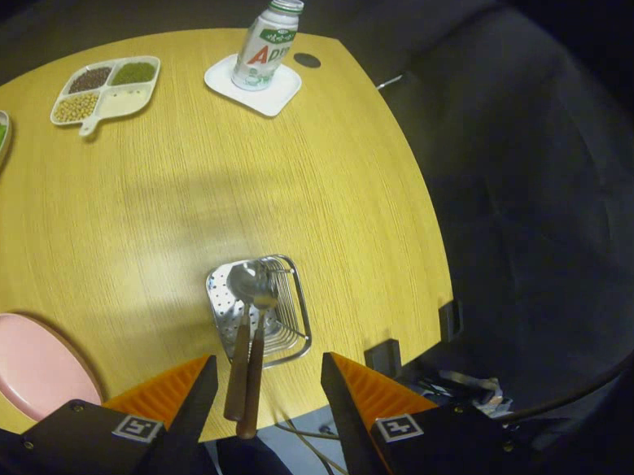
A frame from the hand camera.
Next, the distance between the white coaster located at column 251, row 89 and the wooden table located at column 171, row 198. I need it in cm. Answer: 24.4
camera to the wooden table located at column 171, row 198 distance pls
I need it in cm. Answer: 28.6
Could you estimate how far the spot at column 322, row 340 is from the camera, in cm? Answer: 34.0
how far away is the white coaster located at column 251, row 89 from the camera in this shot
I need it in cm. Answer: 35.8
